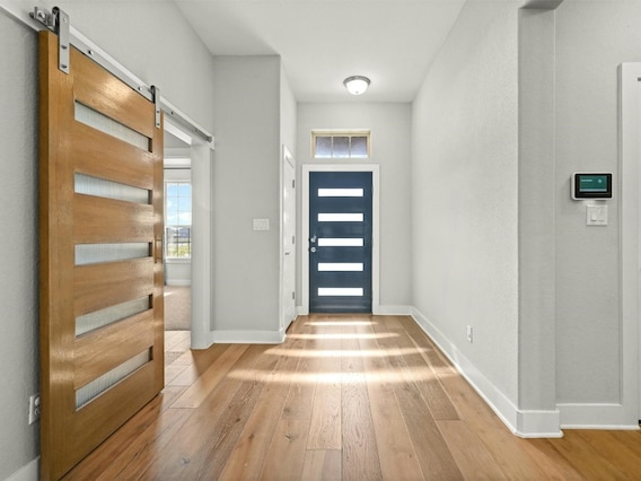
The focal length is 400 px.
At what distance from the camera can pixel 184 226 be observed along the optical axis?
8661 millimetres

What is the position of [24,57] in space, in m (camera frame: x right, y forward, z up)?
(-1.18, 1.64, 0.73)

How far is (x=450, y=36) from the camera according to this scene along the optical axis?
3.54 m

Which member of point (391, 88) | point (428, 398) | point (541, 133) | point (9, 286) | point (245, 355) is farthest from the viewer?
point (391, 88)

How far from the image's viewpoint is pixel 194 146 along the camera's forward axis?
12.7 feet

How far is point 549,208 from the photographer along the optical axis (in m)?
2.08

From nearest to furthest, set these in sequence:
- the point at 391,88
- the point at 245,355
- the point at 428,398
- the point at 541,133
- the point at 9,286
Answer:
1. the point at 9,286
2. the point at 541,133
3. the point at 428,398
4. the point at 245,355
5. the point at 391,88

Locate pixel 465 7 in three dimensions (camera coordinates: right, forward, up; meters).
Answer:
(1.14, 3.11, 1.83)

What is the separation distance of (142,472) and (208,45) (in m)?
3.57

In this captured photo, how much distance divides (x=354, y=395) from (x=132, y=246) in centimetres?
167

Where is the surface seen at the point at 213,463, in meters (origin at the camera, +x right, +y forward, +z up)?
(-0.48, 1.84, -1.02)

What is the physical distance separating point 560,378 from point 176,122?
123 inches

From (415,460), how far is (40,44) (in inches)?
95.7

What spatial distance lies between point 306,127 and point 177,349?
10.8ft

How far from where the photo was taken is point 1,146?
5.04 ft

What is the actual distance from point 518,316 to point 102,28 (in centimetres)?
265

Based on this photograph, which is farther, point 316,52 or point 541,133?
point 316,52

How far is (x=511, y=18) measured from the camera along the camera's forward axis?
2156 mm

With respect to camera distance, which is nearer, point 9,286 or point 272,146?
point 9,286

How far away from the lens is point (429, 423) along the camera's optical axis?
221 cm

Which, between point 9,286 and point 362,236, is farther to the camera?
point 362,236

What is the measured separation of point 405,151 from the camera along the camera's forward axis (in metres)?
5.48

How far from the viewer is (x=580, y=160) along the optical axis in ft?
7.01
